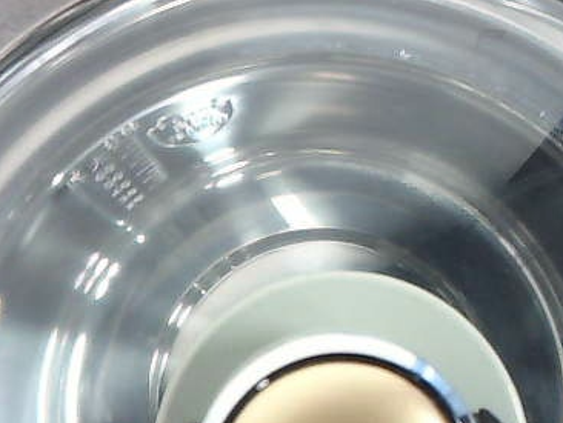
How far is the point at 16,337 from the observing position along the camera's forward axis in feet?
0.650

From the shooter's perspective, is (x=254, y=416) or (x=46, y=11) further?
(x=46, y=11)

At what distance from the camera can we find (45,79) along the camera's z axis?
177 mm

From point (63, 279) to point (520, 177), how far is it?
0.137m

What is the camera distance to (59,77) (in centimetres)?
17.8

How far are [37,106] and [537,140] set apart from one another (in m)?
0.132

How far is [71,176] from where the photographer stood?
0.194 m

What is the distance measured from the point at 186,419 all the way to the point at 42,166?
88 mm

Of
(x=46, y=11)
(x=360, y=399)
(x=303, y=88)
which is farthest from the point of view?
(x=46, y=11)

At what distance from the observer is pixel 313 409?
0.102 meters

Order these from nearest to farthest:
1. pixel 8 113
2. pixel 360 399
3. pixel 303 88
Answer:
1. pixel 360 399
2. pixel 8 113
3. pixel 303 88

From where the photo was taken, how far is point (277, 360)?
10.5cm

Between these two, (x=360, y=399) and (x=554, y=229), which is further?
(x=554, y=229)

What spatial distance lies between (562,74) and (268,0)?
7.7cm

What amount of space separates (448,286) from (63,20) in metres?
0.148

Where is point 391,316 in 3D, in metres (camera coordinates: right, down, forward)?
(0.021, 0.020, 0.130)

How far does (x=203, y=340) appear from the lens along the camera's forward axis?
132mm

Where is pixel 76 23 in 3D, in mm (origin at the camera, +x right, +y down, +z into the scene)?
(-47, -43, 174)

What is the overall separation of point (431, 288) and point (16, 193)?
13.5 cm

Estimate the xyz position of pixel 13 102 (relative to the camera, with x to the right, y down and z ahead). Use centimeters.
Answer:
(-6.3, -2.5, 17.6)

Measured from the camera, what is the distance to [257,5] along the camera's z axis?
0.594ft

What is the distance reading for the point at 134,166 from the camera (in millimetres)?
203
